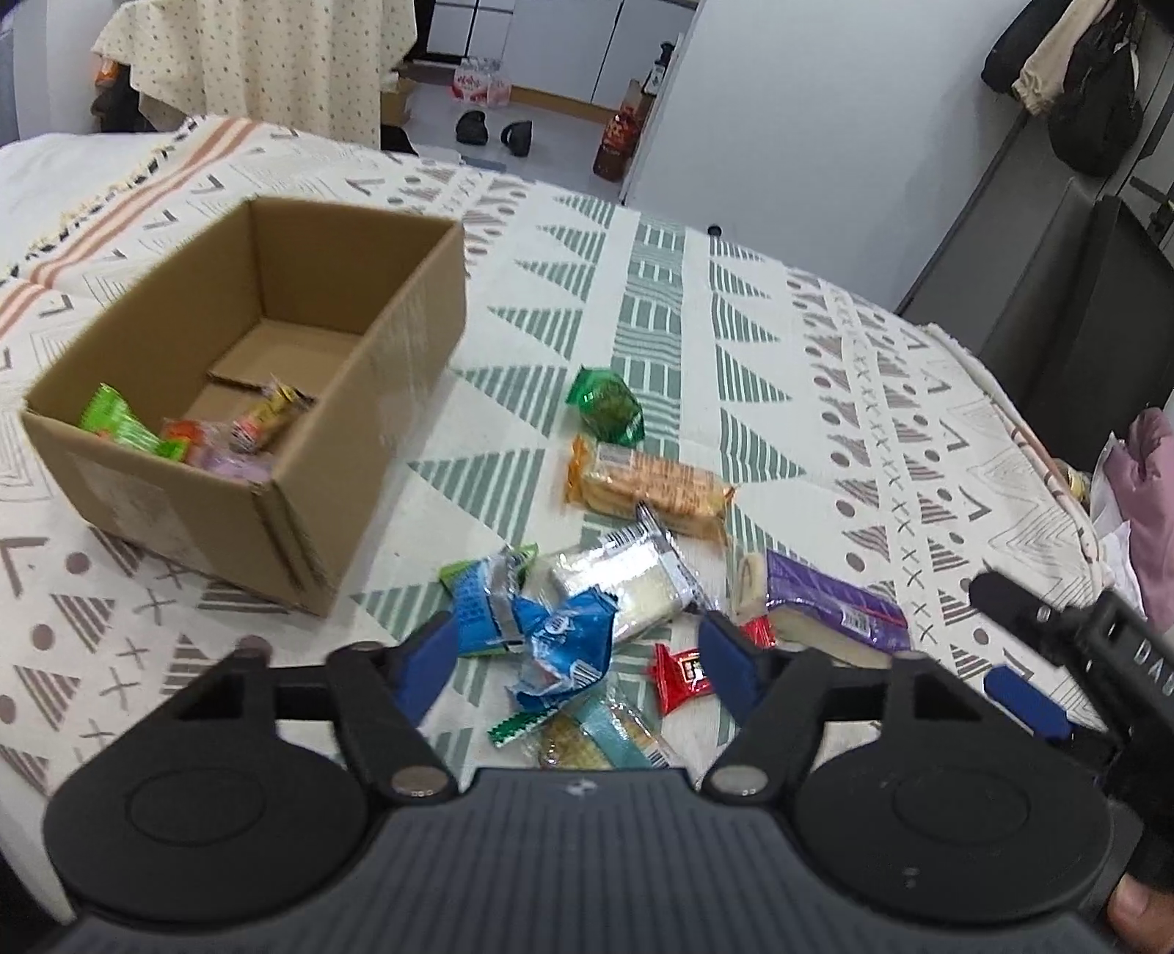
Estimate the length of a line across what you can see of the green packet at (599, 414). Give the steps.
True size ≈ 3.8 cm
Edge pixels: (582, 427), (632, 392)
Size in pixels = √((632 - 582)² + (427 - 392)²) = 61 px
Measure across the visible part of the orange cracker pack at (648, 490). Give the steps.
True size ≈ 8.9 cm
Edge pixels: (568, 468), (725, 511)
Size in pixels = √((725 - 568)² + (511 - 468)²) = 163 px
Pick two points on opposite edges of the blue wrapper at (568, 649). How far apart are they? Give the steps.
True size ≈ 3.4 cm
Edge pixels: (527, 649), (612, 651)
Size in pixels = √((612 - 527)² + (651 - 649)²) = 85 px
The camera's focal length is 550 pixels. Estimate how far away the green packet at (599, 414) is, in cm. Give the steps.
Distance = focal length × true size / size in pixels = 550 × 3.8 / 61 = 34.3 cm
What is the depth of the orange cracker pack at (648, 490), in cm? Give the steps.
Distance = focal length × true size / size in pixels = 550 × 8.9 / 163 = 30.0 cm
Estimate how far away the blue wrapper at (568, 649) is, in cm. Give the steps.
Distance = focal length × true size / size in pixels = 550 × 3.4 / 85 = 22.0 cm
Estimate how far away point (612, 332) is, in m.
0.416
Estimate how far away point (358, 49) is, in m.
0.608
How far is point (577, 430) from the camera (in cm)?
33.6
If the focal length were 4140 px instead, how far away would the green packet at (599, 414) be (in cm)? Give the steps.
Distance = focal length × true size / size in pixels = 4140 × 3.8 / 61 = 257.9 cm
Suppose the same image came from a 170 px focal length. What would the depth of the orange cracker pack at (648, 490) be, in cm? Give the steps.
Distance = focal length × true size / size in pixels = 170 × 8.9 / 163 = 9.3 cm
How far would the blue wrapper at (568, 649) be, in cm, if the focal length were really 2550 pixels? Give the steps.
Distance = focal length × true size / size in pixels = 2550 × 3.4 / 85 = 102.0 cm
